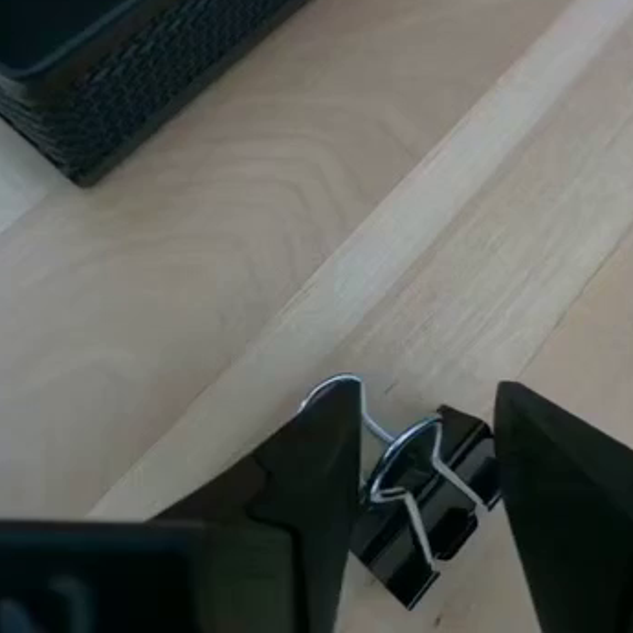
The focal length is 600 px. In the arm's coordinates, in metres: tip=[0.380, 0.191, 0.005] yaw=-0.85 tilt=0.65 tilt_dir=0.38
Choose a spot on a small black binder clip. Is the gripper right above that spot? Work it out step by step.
Small black binder clip: at (422, 521)
Going straight down, the gripper lands at: (404, 418)
Error right in the picture: about 0.003 m
Error up in the picture: about -0.020 m
Picture right, in the arm's axes = (cos(yaw), sin(yaw)) = (cos(-0.85), sin(-0.85)) = (0.660, -0.751)
Picture up, in the arm's axes = (-sin(yaw), cos(yaw)) = (0.751, 0.660)
Move = error right * picture right + error up * picture up = 0.003 * (0.660, -0.751) + (-0.020) * (0.751, 0.660) = (-0.013, -0.015) m
New position = tip + move = (0.380, 0.191) + (-0.013, -0.015) = (0.367, 0.176) m
Distance to move = sqrt((-0.013)^2 + (-0.015)^2) = 0.01985 m
Lined up (within 0.02 m)? 0.01985 < 0.02, so yes
